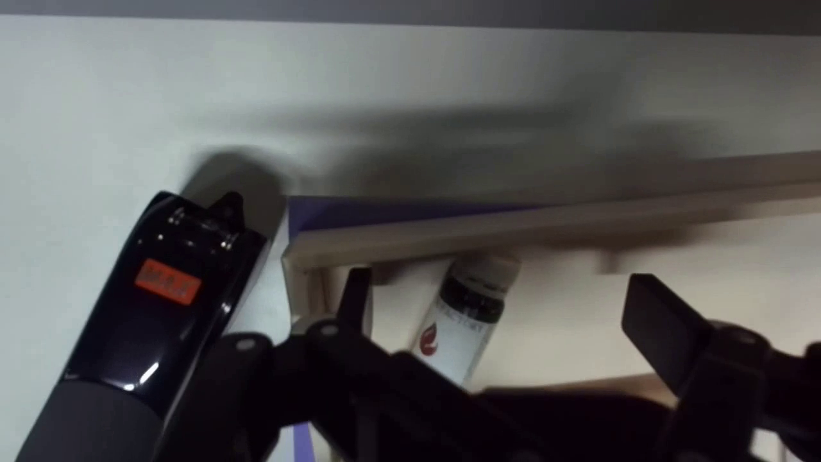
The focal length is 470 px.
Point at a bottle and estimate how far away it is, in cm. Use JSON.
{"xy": [455, 337], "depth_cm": 16.3}
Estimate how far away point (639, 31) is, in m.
0.16
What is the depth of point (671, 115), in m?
0.17
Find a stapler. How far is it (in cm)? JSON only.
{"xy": [160, 321], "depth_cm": 12.6}
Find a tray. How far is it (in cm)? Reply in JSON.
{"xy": [436, 239], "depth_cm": 15.7}
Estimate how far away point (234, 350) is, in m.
0.10
